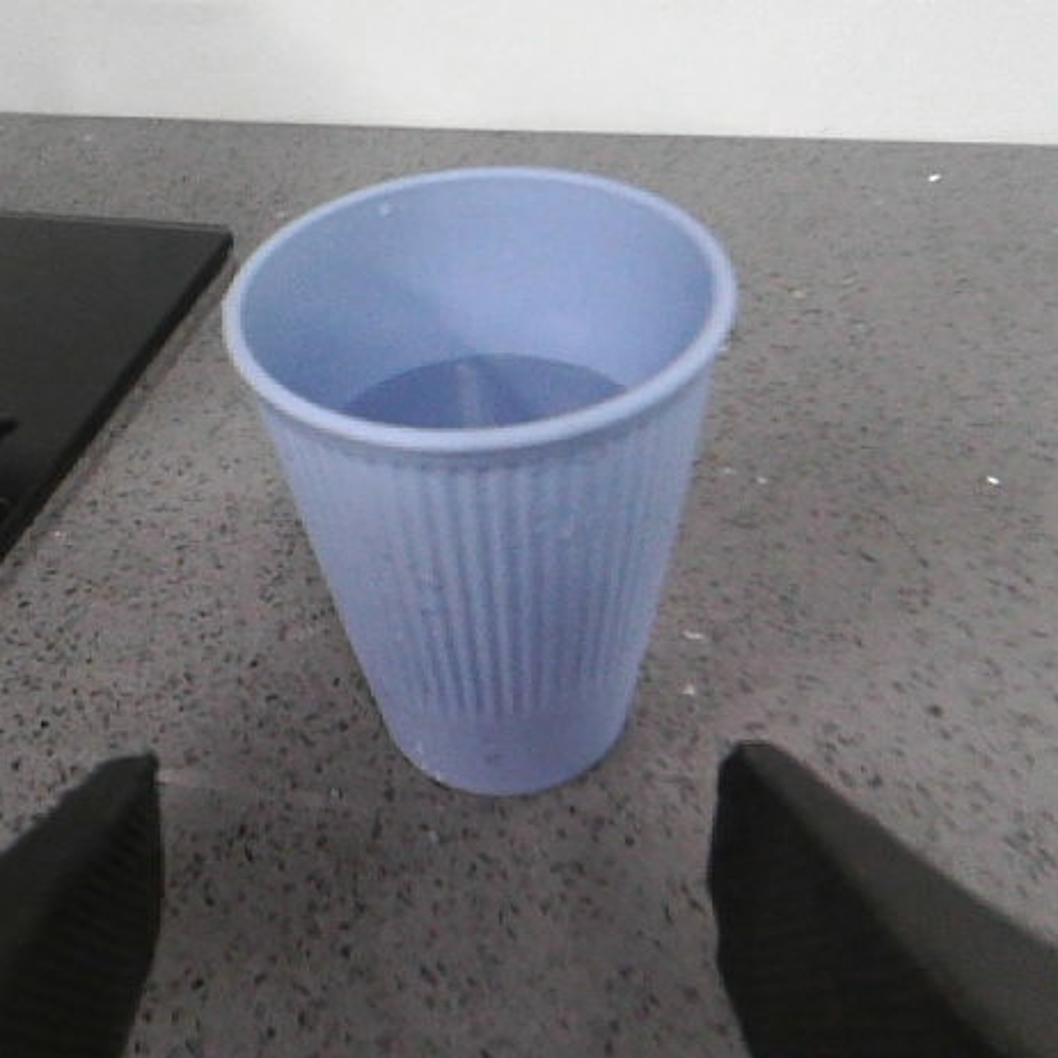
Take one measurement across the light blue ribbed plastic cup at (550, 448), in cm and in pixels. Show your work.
Actual size ≈ 7.3 cm
Edge pixels: (314, 547), (707, 383)
Apparent size = √((707 − 314)² + (547 − 383)²) = 426 px
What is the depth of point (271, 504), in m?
0.31
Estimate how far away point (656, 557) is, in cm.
19.6
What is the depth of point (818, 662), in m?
0.26
